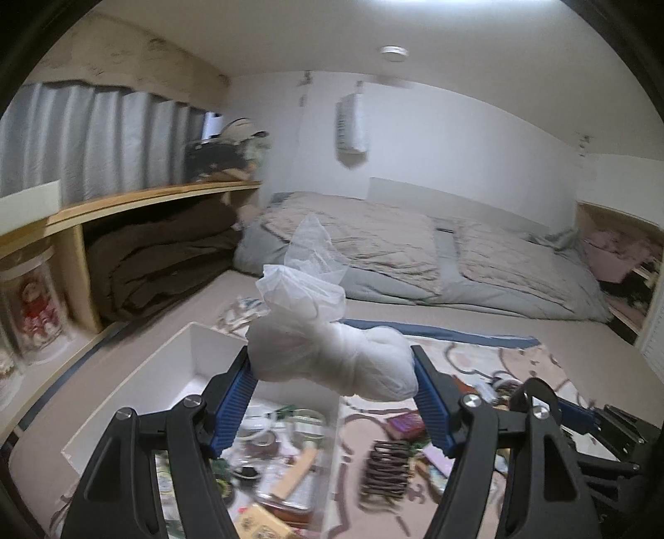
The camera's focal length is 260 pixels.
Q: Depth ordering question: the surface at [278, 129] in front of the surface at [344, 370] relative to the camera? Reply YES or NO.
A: NO
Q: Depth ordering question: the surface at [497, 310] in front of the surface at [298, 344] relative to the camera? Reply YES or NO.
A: NO
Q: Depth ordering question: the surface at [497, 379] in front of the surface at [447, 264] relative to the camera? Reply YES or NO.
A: YES
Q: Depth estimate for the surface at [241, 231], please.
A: Approx. 0.868 m
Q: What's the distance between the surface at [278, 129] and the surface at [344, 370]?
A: Approx. 1.337 m
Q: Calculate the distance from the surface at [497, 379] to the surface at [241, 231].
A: Approx. 0.889 m
